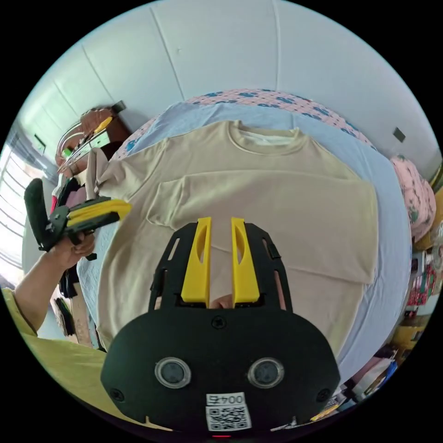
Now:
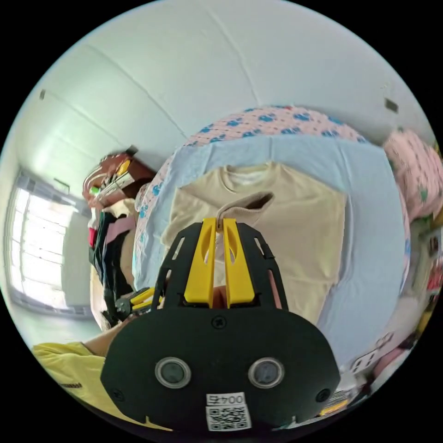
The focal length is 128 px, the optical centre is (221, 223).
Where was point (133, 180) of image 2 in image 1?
[108, 141]
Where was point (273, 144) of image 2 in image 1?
[295, 119]
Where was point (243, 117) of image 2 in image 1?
[259, 93]
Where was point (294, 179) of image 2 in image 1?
[322, 155]
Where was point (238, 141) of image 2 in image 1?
[252, 107]
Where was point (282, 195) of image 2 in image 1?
[311, 168]
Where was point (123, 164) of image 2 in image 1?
[104, 121]
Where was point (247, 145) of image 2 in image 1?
[263, 113]
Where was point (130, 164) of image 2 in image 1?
[111, 122]
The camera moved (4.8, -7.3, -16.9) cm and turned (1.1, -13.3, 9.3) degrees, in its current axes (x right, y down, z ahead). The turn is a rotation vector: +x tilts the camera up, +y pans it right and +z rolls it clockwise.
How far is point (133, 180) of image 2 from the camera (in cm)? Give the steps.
In image 1: (108, 141)
Lens distortion: too large to triangulate
Depth ≈ 99.0 cm
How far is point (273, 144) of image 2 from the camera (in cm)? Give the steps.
In image 1: (295, 119)
Lens distortion: too large to triangulate
Depth ≈ 42.2 cm
